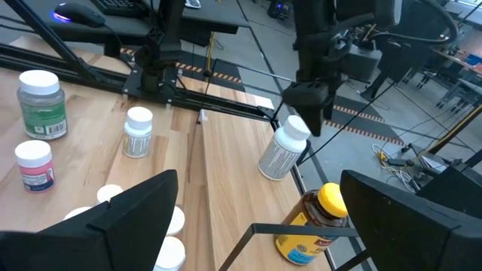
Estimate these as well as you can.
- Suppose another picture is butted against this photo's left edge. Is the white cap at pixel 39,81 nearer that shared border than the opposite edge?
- Yes
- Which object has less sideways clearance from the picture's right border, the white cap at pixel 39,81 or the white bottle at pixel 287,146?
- The white bottle
